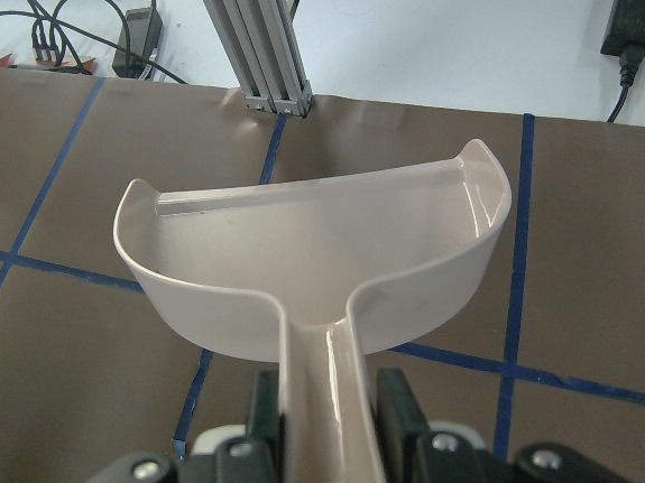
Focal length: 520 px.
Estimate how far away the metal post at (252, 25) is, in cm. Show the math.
Physical size: about 6.8 cm
Opposite edges: (220, 40), (289, 10)
Size in pixels = sqrt((289 - 220)^2 + (40 - 10)^2) = 75 px
Distance from the camera = focal length * physical size / size in pixels = 520 * 6.8 / 75 = 47.1 cm
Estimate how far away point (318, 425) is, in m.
0.147
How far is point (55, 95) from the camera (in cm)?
63.3
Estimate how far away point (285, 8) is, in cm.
44.5
